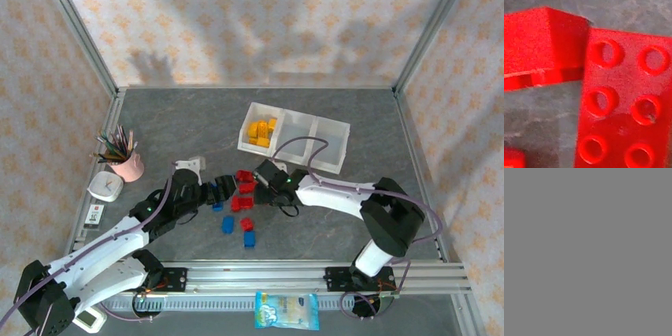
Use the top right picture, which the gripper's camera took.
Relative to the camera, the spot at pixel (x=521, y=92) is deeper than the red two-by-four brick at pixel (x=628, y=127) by 38 millimeters.
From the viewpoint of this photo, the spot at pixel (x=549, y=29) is 106 millimeters away.
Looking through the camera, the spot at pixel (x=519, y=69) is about 110 millimeters away.
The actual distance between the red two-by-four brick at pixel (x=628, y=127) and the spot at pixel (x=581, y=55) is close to 32 millimeters.
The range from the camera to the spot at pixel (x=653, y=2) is 123 millimeters.
